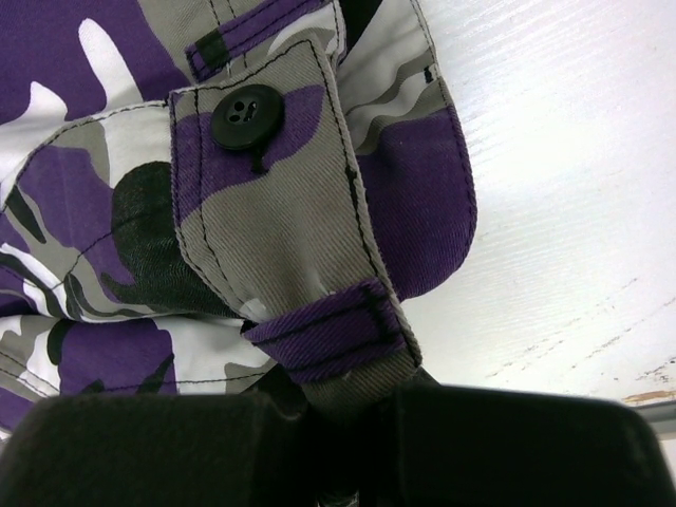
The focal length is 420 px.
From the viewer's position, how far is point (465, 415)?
33 millimetres

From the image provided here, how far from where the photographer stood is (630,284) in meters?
0.212

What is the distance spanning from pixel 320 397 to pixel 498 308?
17.7 cm

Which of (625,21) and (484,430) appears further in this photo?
(625,21)

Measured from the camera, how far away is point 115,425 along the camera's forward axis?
33mm

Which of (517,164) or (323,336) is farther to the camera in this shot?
(517,164)

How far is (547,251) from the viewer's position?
7.95 inches

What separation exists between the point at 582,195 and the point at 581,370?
0.425 feet

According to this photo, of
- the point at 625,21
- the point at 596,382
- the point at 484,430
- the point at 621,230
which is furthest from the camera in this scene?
the point at 596,382

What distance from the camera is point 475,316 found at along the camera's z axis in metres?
0.233

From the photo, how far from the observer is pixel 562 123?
0.163m

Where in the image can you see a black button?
[247,115]

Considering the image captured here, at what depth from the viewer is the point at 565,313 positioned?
227 mm

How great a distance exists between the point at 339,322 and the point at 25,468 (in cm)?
5.2

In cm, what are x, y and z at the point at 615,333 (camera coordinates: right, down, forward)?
(15.5, 4.4, 23.4)

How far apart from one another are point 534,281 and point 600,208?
0.048 m

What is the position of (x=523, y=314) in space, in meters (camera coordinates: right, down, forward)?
(0.100, 0.032, 0.229)

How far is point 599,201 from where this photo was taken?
0.600 ft
